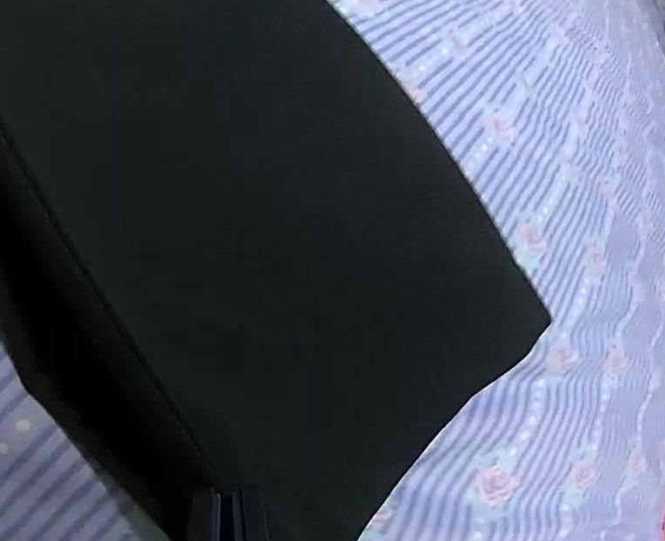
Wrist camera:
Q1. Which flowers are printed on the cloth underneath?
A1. Small pink roses

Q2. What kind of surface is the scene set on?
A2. It's a light purple patterned cloth, like a bedsheet.

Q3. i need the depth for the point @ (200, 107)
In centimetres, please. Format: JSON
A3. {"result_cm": 16.9}

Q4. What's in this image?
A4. A close-up of a piece of black fabric, possibly a garment, lying on a striped floral cloth, with dark gripper tips at the bottom edge.

